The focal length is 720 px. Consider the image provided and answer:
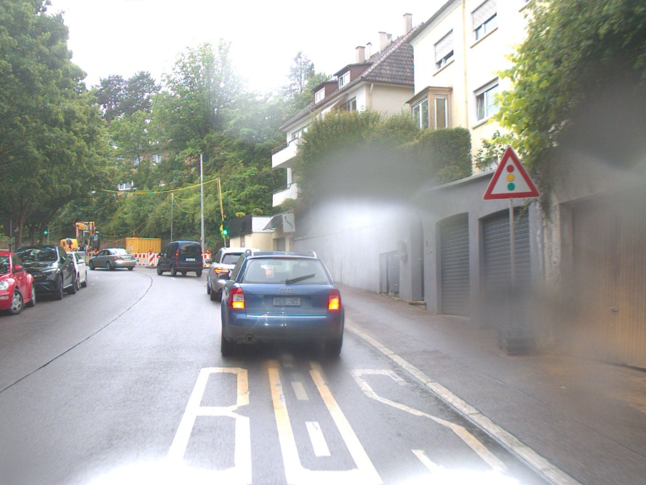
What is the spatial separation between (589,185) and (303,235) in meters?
27.4

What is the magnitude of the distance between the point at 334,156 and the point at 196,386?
75.8ft

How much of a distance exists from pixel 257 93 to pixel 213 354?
63164 millimetres

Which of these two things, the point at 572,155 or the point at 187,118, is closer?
the point at 572,155

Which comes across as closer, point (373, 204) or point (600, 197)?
point (600, 197)

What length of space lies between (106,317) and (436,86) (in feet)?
68.3

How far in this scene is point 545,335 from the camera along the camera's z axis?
1093 cm

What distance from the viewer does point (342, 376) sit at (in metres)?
8.79

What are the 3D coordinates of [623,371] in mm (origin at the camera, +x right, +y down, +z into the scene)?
(3510, 1433, 8568)

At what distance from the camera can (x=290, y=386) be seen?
7957 mm

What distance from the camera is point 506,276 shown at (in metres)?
12.8

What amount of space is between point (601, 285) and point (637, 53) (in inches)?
130

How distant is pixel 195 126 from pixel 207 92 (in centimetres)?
325

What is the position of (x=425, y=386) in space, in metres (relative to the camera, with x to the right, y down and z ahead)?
(1.14, 1.53, 8.05)

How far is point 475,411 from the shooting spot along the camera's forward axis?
6842mm

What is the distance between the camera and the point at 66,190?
114ft

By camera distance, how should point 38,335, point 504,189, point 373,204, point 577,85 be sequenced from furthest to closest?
1. point 373,204
2. point 38,335
3. point 504,189
4. point 577,85

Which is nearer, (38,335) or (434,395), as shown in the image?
(434,395)

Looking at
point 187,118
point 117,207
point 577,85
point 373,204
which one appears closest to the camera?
point 577,85

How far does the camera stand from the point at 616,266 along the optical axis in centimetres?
934

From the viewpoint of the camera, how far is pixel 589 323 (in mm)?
9987

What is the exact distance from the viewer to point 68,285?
23234 millimetres

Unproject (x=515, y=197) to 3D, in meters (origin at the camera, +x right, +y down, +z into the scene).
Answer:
(2.80, -0.63, 10.60)
